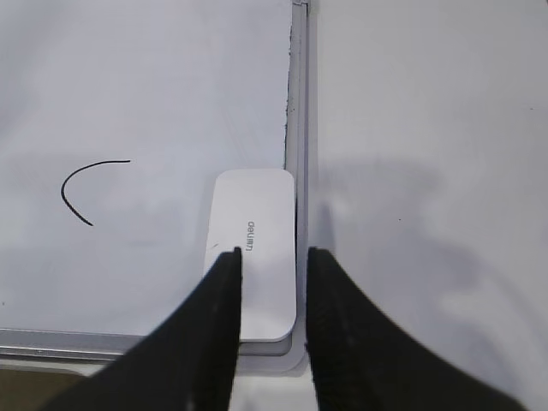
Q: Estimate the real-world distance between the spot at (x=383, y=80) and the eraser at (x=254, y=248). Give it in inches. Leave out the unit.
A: 9.8
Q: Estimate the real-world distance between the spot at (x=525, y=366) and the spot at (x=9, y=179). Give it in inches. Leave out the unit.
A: 16.5
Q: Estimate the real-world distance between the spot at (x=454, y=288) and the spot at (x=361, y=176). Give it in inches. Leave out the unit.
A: 4.6
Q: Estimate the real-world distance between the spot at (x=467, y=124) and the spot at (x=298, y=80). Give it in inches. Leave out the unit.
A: 6.7
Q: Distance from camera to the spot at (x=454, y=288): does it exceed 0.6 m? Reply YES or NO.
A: NO
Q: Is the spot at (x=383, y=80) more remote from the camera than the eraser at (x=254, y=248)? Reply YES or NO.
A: YES
